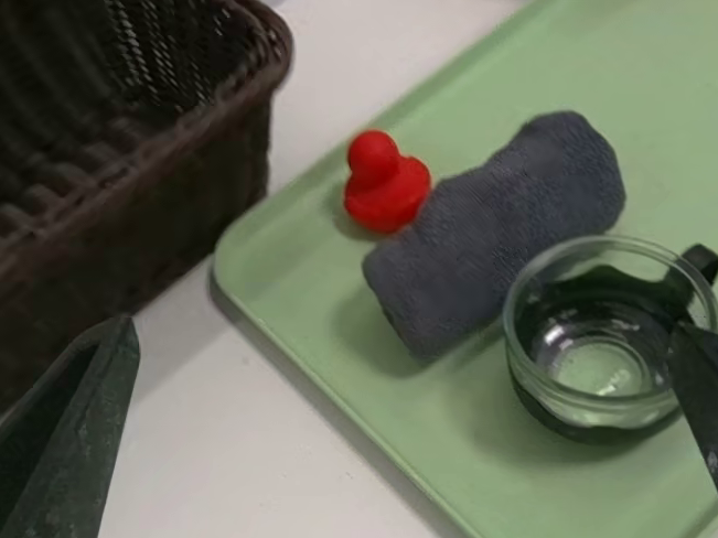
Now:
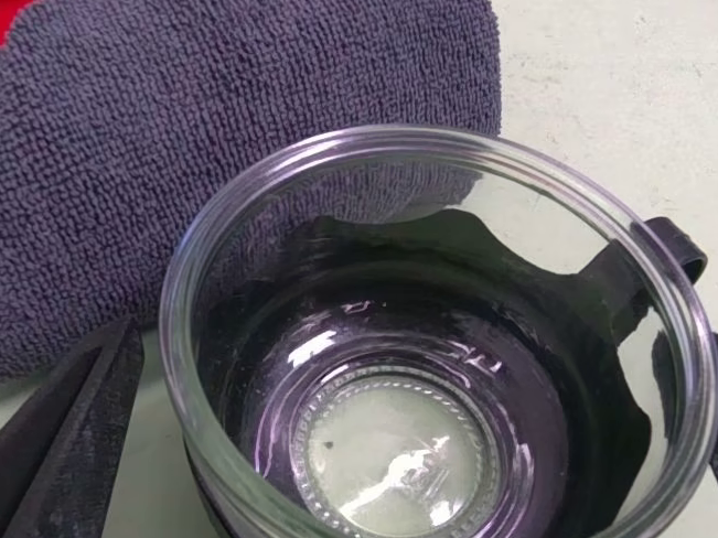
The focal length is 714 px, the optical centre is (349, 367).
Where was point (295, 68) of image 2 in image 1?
[530, 206]
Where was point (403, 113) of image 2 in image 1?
[578, 211]
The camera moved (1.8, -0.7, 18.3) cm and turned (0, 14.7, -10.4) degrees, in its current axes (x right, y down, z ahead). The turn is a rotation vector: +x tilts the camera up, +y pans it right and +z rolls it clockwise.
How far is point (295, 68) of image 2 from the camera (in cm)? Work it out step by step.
In image 1: (530, 206)
Lens distortion: small
Corrected for the turn = (530, 206) rotated by (0, -14.7, 10.4) degrees = (369, 229)
Shift in y = 229 - 68 = 161 px
Pixels from centre = 229 - 367 = -138 px
Depth = (focal length * move down - pixels from centre * move ahead) / shift = (714 * (-0.7) - (-138) * 18.3) / 161 = (-499.8 - (-2525.4)) / 161 = 2025.6 / 161 = 12.6 cm
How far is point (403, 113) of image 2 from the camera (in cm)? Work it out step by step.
In image 1: (578, 211)
Lens distortion: small
Corrected for the turn = (578, 211) rotated by (0, -14.7, 10.4) degrees = (411, 244)
Shift in y = 244 - 113 = 131 px
Pixels from centre = 244 - 367 = -123 px
Depth = (focal length * move down - pixels from centre * move ahead) / shift = (714 * (-0.7) - (-123) * 18.3) / 131 = (-499.8 - (-2250.9)) / 131 = 1751.1 / 131 = 13.4 cm
